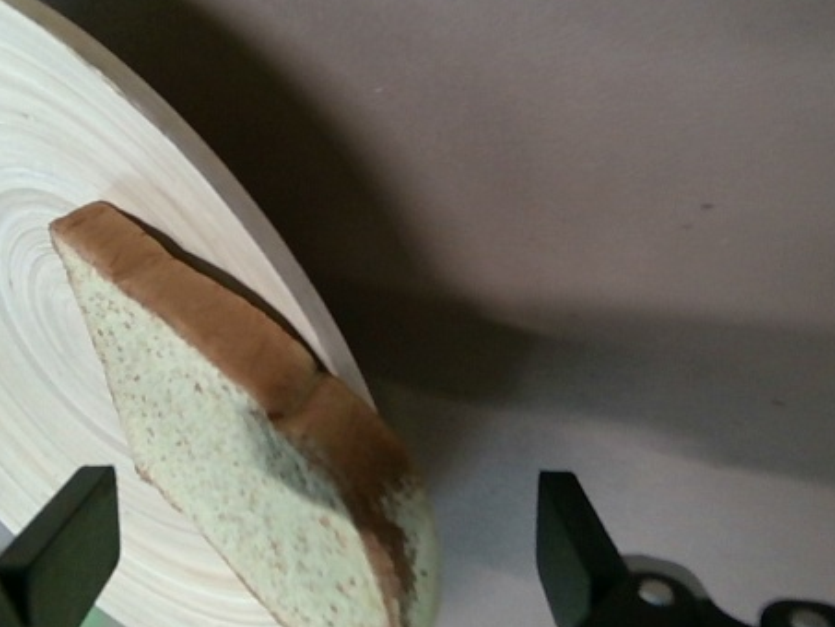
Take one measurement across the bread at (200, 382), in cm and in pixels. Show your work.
Physical size ≈ 14.3 cm
Edges: (52, 226), (430, 625)
Apparent size = √((430 − 52)² + (625 − 226)²) = 550 px
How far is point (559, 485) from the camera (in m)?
0.137
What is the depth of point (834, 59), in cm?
12.2
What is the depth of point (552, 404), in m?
0.189
